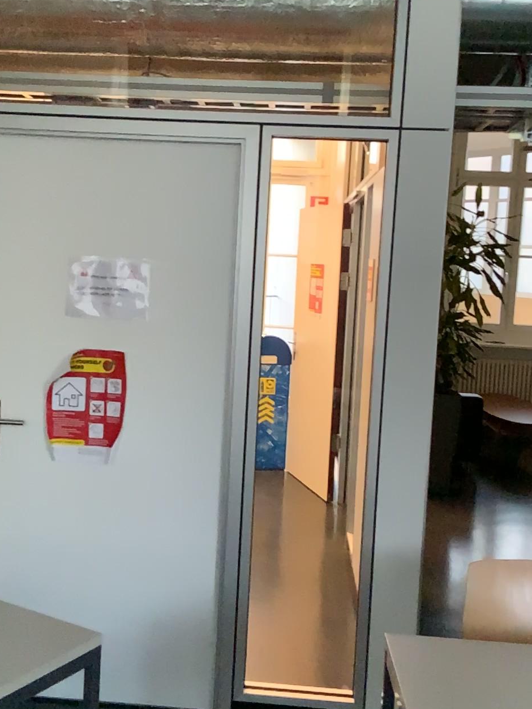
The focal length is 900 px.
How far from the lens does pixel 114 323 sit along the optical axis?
128 inches

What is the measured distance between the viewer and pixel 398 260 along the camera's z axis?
3077 mm

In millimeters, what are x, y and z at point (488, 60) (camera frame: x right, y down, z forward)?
(952, -1263, 3883)

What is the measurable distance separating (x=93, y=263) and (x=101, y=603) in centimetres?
126

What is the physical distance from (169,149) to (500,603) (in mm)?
1840

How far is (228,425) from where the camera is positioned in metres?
3.20

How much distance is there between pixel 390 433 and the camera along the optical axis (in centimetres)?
317

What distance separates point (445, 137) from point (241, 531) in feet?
5.12

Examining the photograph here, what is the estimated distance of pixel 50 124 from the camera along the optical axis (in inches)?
123

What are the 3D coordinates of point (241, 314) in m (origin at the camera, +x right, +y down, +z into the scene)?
(-0.09, -0.14, 3.15)

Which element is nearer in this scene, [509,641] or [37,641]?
[37,641]

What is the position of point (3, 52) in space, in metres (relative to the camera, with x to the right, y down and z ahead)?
(-1.05, -1.21, 3.53)

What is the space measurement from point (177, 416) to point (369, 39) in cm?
160

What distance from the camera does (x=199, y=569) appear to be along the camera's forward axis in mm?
3337

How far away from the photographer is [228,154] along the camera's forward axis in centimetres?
315

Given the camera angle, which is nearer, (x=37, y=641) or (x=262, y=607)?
(x=37, y=641)

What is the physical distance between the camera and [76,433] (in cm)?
329

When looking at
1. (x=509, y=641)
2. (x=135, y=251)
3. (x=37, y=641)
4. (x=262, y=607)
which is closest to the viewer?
(x=37, y=641)

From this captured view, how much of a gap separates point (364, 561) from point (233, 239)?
125cm

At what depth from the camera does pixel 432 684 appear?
208 centimetres

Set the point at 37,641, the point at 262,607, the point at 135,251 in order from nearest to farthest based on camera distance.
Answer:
1. the point at 37,641
2. the point at 135,251
3. the point at 262,607

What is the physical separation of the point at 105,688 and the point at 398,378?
1585 mm
